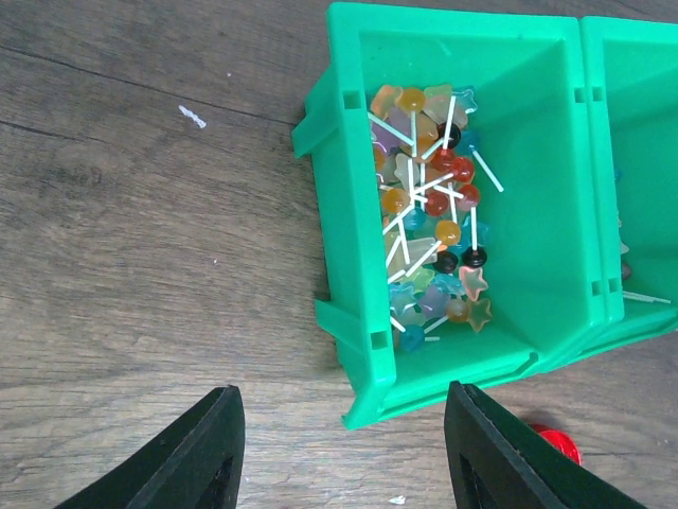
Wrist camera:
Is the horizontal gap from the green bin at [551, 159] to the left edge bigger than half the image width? Yes.
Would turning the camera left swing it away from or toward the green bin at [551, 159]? Away from.
